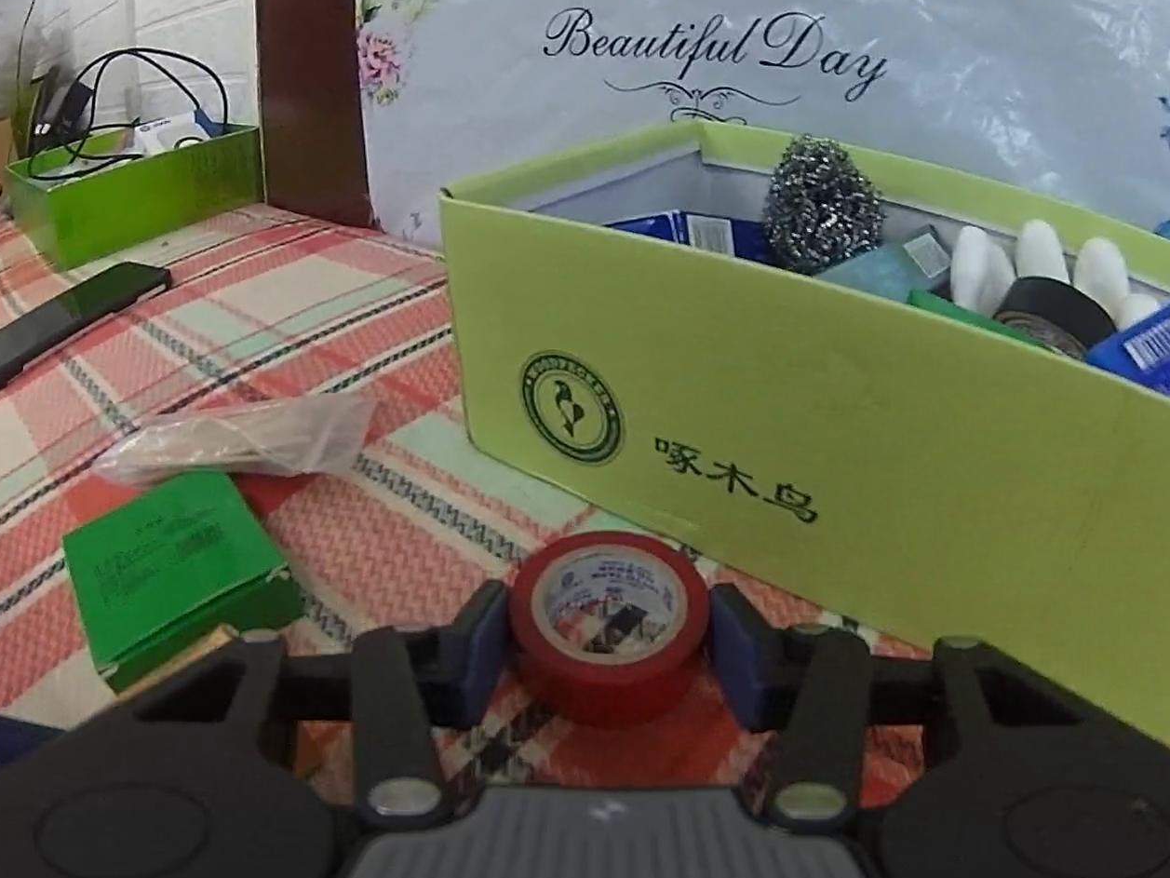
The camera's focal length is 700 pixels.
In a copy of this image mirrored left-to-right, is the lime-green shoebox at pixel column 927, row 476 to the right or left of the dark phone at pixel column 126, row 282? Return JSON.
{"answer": "left"}
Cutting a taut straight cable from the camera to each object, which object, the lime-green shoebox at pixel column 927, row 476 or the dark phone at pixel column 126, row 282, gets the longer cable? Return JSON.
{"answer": "the dark phone"}
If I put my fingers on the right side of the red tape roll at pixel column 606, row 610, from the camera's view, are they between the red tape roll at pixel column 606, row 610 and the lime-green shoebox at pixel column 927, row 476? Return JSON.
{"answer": "yes"}
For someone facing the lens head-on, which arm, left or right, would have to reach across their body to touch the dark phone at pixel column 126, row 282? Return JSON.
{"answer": "left"}
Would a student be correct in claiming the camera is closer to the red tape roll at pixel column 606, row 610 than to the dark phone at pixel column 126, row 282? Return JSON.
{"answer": "yes"}
